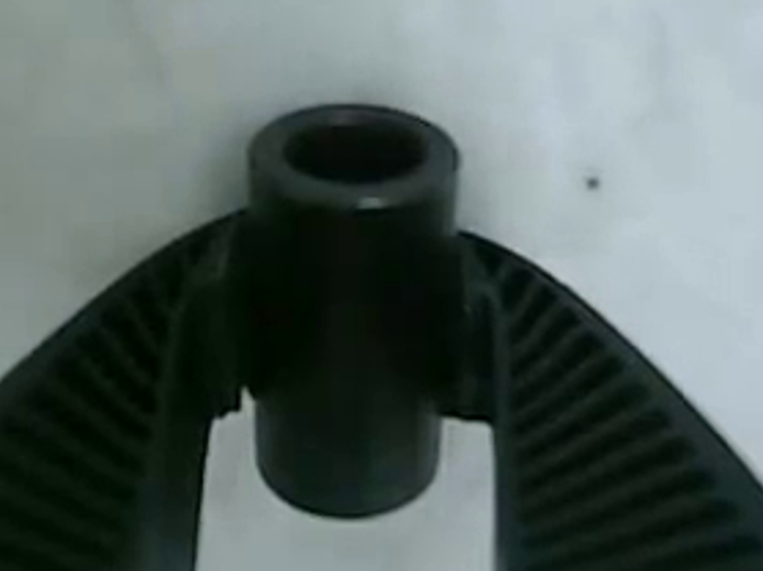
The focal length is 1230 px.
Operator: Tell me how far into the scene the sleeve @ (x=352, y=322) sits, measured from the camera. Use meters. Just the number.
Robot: 0.114
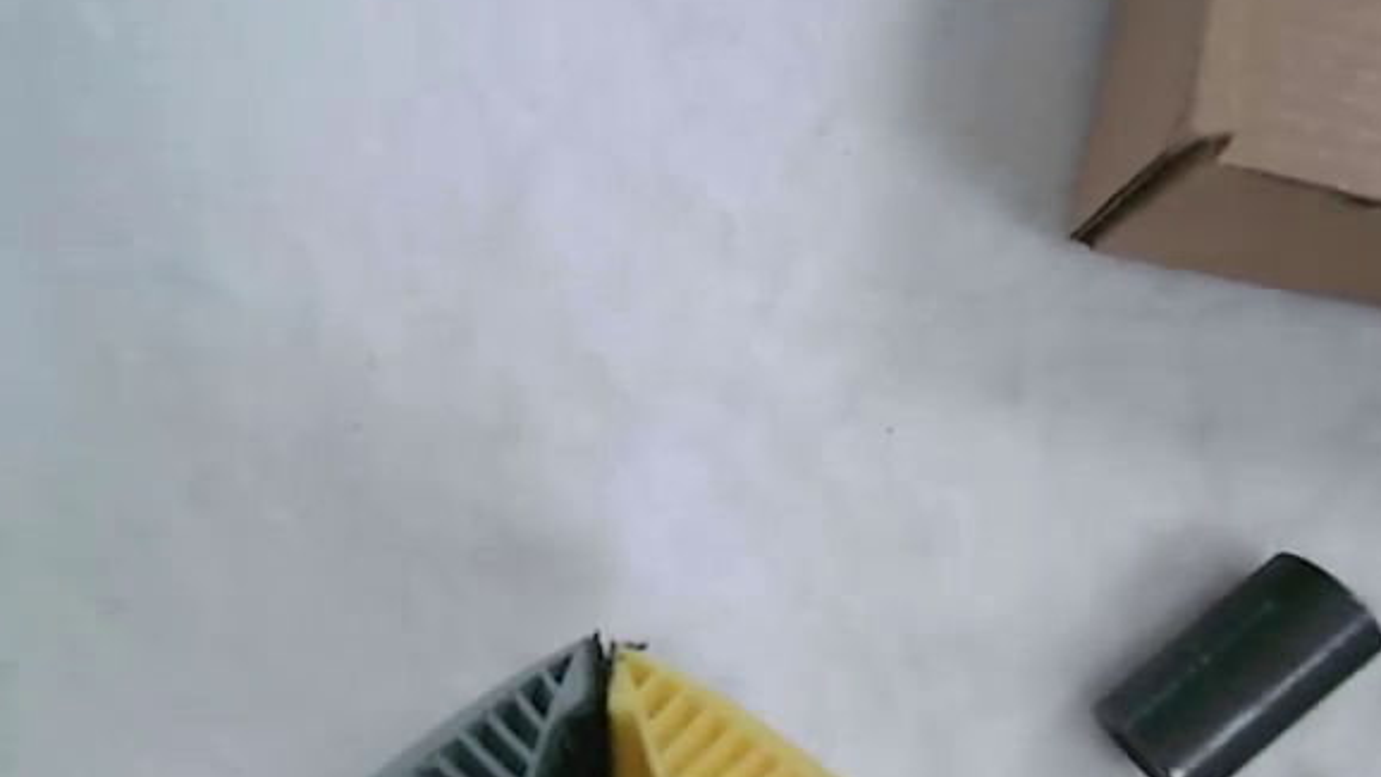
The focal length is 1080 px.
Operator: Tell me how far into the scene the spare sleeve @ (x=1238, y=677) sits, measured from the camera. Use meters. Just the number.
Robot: 0.140
